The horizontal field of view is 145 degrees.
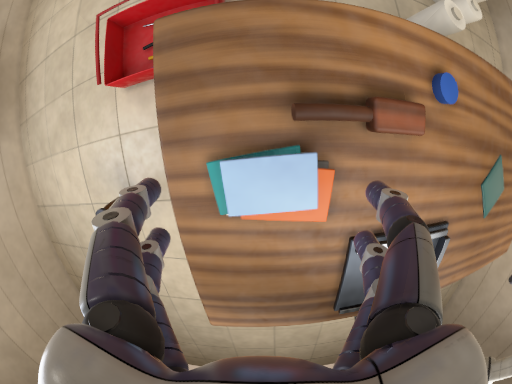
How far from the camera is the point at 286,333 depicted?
1.627 meters

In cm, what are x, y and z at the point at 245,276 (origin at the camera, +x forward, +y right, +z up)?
(35.6, -2.0, -15.8)

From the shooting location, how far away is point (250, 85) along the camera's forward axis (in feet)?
0.803

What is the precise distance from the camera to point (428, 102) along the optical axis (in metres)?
0.231

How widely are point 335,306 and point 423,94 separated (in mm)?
447

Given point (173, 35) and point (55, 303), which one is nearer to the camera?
point (173, 35)

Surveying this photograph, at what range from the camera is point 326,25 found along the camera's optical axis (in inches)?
8.13

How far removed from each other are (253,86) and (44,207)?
2417 mm

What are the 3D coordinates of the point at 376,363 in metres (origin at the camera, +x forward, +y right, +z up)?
(0.032, 0.030, -0.043)

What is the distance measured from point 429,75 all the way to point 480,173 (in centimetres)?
28.3

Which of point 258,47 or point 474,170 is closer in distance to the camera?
point 258,47

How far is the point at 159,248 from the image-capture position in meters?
0.178

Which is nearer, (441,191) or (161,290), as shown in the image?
(441,191)

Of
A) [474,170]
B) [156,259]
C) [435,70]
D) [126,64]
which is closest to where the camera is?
[156,259]

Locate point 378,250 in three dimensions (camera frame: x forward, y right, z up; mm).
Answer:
(165, 118, -56)

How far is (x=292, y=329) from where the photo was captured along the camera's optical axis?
159.9 cm

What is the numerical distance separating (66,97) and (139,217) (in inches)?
67.24

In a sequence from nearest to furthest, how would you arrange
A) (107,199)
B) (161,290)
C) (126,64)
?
(126,64), (107,199), (161,290)

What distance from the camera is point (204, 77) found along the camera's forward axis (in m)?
0.241

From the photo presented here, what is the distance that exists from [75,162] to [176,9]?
49.95 inches

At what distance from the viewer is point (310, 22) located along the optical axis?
8.14 inches

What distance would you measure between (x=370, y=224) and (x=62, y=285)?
2947mm

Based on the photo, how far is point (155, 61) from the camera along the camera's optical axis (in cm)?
23.1
